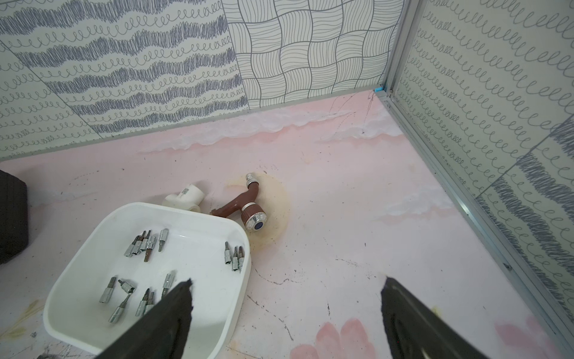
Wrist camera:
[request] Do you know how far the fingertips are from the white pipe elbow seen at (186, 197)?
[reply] 312 mm
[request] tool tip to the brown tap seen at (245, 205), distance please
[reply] 258 mm
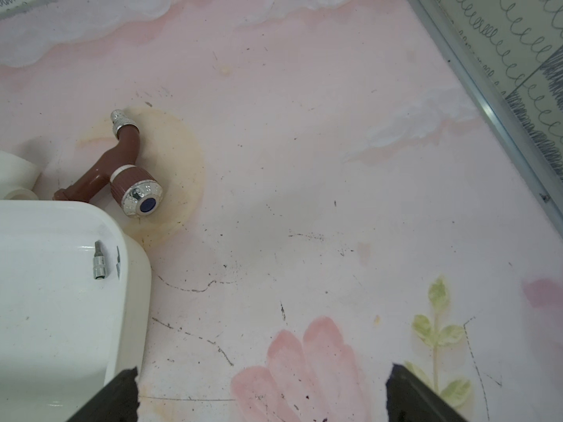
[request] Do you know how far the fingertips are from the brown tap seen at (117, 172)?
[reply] 210 mm
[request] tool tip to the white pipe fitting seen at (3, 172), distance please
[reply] 290 mm
